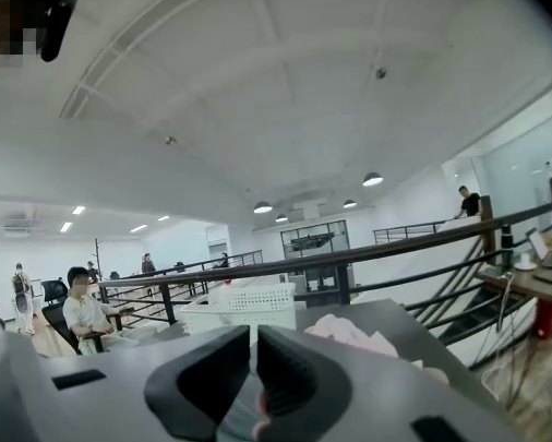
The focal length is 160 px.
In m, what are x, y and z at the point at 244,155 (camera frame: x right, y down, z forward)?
(-0.751, -1.661, 4.033)

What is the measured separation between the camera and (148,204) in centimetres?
258.3

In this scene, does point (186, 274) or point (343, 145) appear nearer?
point (186, 274)

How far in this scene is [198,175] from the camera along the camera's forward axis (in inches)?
147.42

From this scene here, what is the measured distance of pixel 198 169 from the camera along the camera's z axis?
3.722m

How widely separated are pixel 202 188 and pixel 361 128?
13.396ft

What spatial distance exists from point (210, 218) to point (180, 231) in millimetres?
2346

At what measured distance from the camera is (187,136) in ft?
9.536

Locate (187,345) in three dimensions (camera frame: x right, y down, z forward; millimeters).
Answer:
(-43, 61, 60)

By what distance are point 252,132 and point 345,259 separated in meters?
3.439

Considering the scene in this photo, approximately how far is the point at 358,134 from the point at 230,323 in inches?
182.86

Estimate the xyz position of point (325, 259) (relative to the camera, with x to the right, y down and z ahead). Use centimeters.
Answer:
(28.5, 21.2, 91.2)

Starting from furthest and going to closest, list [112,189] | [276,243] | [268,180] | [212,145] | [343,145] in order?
[276,243]
[268,180]
[343,145]
[212,145]
[112,189]

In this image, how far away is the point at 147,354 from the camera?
4.6cm

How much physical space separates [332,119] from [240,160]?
2.380 meters

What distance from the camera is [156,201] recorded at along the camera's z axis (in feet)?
8.978

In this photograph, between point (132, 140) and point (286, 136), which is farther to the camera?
point (286, 136)

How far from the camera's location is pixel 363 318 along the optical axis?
1.971ft

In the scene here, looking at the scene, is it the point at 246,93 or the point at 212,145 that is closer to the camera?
the point at 246,93

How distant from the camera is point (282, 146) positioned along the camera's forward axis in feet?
13.323

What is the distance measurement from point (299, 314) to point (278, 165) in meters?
4.491

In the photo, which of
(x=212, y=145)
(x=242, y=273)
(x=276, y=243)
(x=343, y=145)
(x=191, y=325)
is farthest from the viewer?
(x=276, y=243)

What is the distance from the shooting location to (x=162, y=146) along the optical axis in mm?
2758
